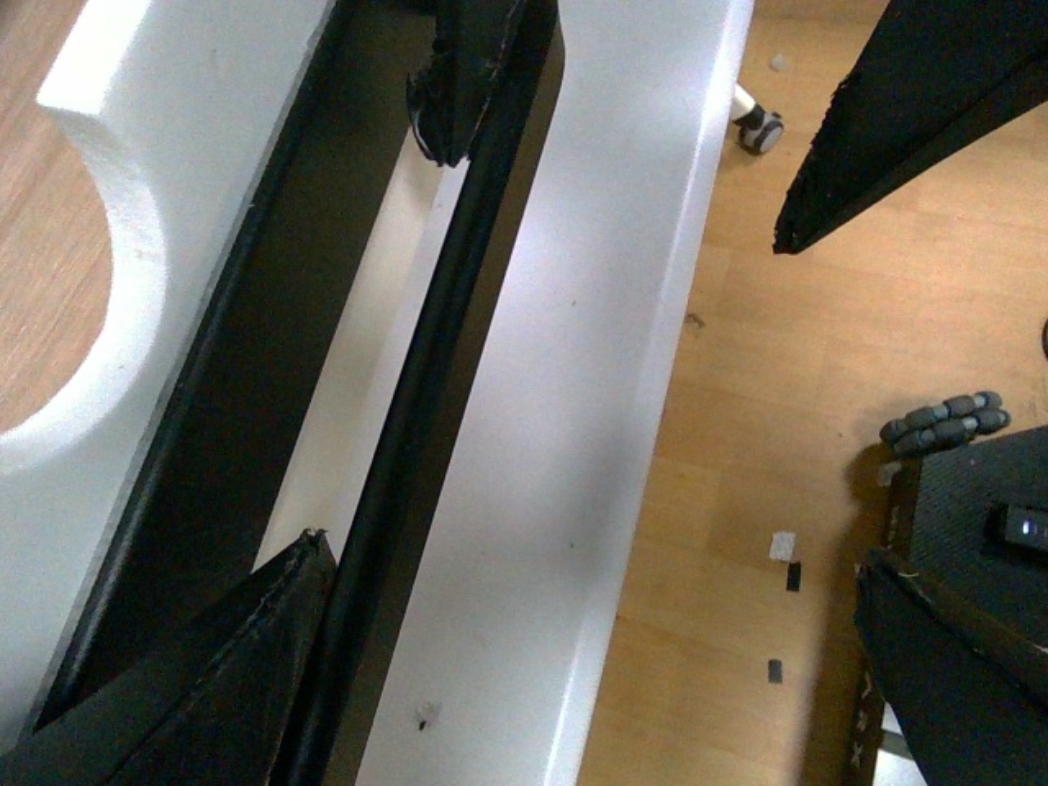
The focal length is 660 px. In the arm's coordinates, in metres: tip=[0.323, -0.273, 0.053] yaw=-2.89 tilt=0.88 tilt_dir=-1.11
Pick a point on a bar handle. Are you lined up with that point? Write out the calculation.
Bar handle: at (428, 411)
Where the gripper would land if lowered vertically: (671, 619)
Error right in the image ≈ -0.020 m
Error up in the image ≈ 0.018 m
Image right, in the arm's axes = (cos(yaw), sin(yaw)) = (cos(-2.89), sin(-2.89)) = (-0.969, -0.249)
Image up, in the arm's axes = (-sin(yaw), cos(yaw)) = (0.249, -0.969)
Move = error right × image right + error up × image up = -0.020 × (-0.969, -0.249) + 0.018 × (0.249, -0.969) = (0.024, -0.012) m
New position = tip + move = (0.323, -0.273) + (0.024, -0.012) = (0.347, -0.285) m
Distance to move = √(0.024² + (-0.012)²) = 0.027 m
Lined up (within 0.02 m)? 0.027 ≥ 0.02, so no
